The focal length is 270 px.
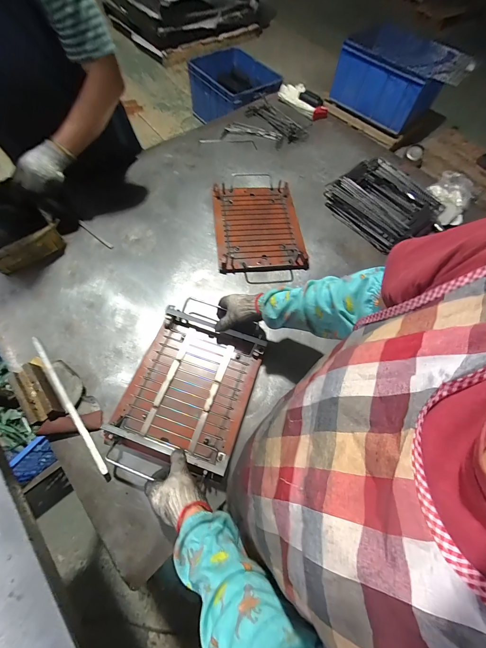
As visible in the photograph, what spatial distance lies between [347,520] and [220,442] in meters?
0.378

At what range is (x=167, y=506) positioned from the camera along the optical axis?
40.2cm

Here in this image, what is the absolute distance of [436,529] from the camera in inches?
5.79

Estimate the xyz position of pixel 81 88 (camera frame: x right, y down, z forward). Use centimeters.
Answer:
(-37.3, -54.6, 63.1)

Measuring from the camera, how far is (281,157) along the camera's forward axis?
3.121 feet

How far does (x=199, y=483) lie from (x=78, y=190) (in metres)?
0.820

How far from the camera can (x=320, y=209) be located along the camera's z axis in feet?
2.820

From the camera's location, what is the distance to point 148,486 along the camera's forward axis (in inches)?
17.50

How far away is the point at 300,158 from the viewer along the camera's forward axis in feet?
3.118

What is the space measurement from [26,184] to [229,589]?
2.822 feet

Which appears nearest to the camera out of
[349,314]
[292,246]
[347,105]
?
[349,314]

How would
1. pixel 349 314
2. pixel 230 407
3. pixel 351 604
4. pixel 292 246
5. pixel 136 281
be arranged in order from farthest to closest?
pixel 292 246 → pixel 136 281 → pixel 230 407 → pixel 349 314 → pixel 351 604

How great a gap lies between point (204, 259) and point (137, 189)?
1.142 ft

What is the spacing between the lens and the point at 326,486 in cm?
20.4

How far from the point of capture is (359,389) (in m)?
0.225

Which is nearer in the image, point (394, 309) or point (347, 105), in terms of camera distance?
point (394, 309)

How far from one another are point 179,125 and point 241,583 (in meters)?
2.632

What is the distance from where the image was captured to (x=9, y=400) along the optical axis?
1.718 feet

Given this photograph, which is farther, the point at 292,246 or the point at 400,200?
the point at 400,200

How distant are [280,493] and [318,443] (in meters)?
0.070

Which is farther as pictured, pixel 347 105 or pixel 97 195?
pixel 347 105

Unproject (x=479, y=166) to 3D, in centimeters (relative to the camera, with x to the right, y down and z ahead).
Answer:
(170.7, -114.0, 196.6)

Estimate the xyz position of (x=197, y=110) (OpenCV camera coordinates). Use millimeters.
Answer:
(-352, -1647, 2098)
